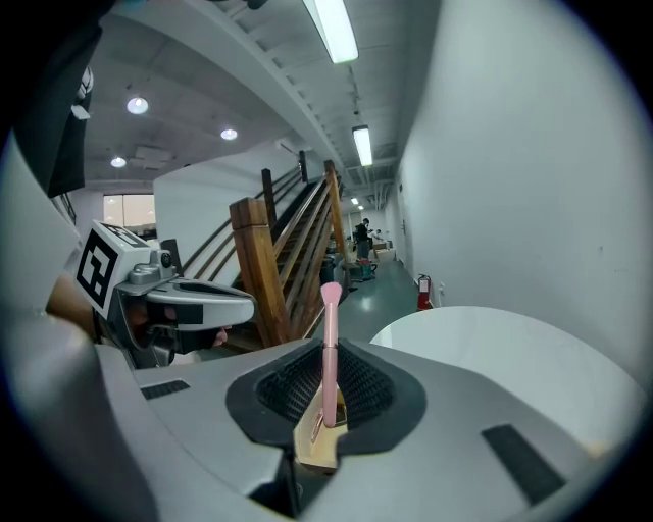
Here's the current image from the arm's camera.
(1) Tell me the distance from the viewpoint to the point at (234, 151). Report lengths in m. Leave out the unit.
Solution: 2.22
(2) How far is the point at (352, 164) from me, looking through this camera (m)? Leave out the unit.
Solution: 3.13
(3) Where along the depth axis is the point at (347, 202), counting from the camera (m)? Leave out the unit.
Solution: 4.85
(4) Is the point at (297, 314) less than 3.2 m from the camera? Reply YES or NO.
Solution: YES
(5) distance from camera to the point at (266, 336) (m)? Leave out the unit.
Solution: 0.91
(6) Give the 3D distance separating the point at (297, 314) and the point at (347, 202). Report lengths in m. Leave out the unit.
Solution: 4.33
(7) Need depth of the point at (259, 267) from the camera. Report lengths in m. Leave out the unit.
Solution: 0.80
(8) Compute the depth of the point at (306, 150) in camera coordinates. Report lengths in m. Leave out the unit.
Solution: 4.74
